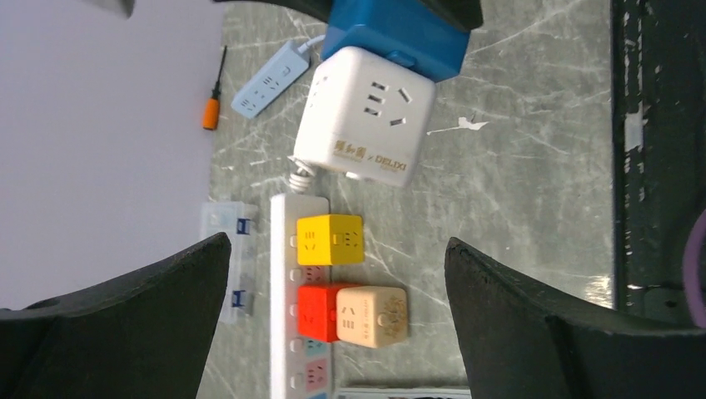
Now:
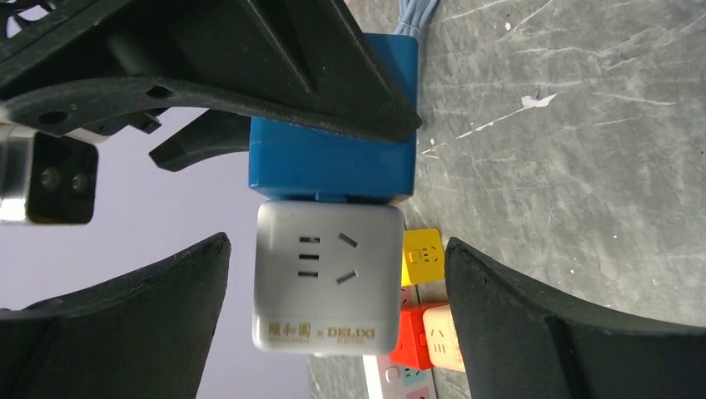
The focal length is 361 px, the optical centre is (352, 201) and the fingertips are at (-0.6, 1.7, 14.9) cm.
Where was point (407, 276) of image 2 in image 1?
[328, 256]
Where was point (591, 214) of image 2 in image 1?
[494, 227]
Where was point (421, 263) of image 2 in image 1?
[342, 246]
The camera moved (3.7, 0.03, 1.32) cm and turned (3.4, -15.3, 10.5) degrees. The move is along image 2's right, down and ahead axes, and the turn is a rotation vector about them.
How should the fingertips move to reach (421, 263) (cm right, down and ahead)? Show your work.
In image 1: (342, 246)
Lens distortion: small
With the camera's turn undone = (342, 246) rotated by (-3.4, 15.3, -10.5) degrees = (451, 262)
Parallax in x = 451 − 421 = 30 px
Pixels from centre = 451 − 352 = 99 px
Depth = (focal length × move right − pixels from centre × move ahead) ÷ parallax = (361 × 3.7 − 99 × 1.32) ÷ 30 = (1335.7 − 130.68) ÷ 30 = 1205.02 ÷ 30 = 40.2 cm
Right of the camera = (x − centre x) × depth ÷ focal length = (421 − 352) × 40.2 ÷ 361 = 7.7 cm
Down from the camera = (y − centre y) × depth ÷ focal length = (263 − 201) × 40.2 ÷ 361 = 6.9 cm
From the fingertips = (right, down, depth) − fingertips = (7.7, 6.9, 40.2) − (-0.6, 1.7, 14.9) = (8.3, 5.2, 25.3) cm
Would closing now pinch that exact spot? no
